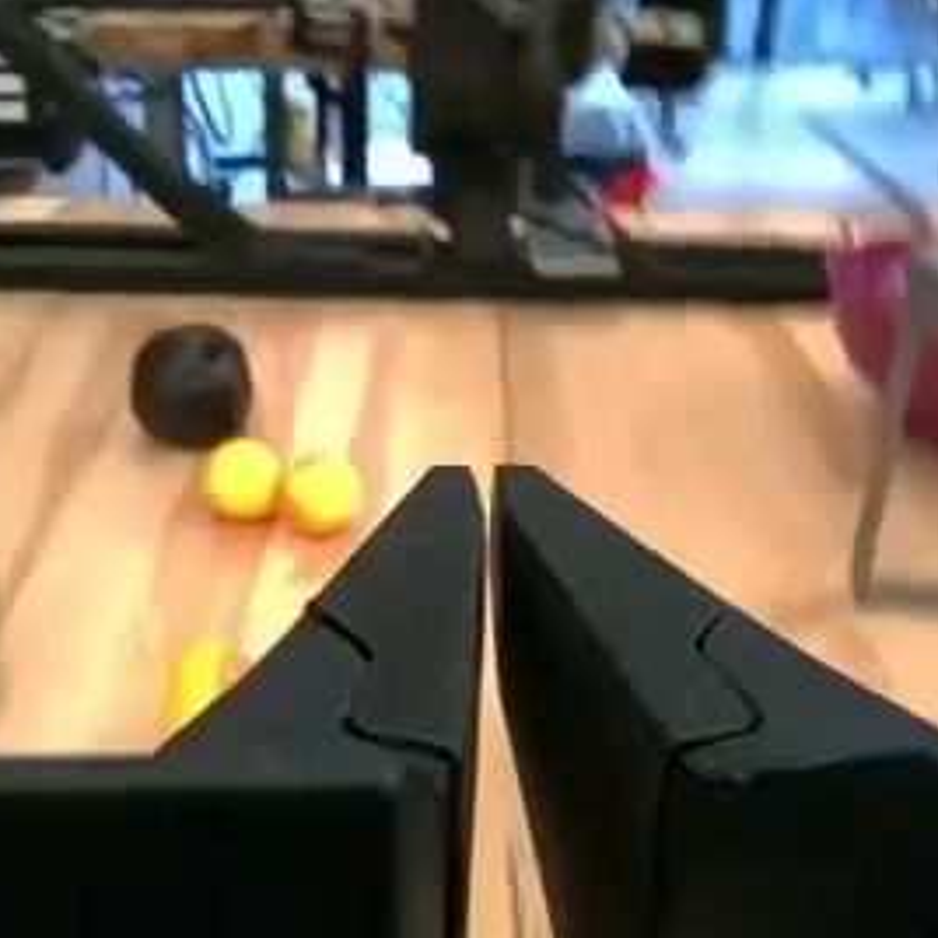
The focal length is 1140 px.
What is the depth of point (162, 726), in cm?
36.0
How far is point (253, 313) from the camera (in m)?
0.683
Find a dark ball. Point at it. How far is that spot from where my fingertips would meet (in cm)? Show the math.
Where the fingertips would meet: pixel (506, 531), depth ~ 10.9 cm
Dark ball: pixel (190, 362), depth ~ 51.5 cm
Forward = object depth - fingertip depth = 51.5 - 10.9 = 40.6 cm
Right of the fingertips ~ -10.4 cm
Down from the fingertips ~ -0.8 cm
Total distance = sqrt(forward**2 + right**2 + down**2) = sqrt(40.6**2 + (-10.4)**2 + (-0.8)**2) = 41.9 cm
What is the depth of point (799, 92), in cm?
380.1
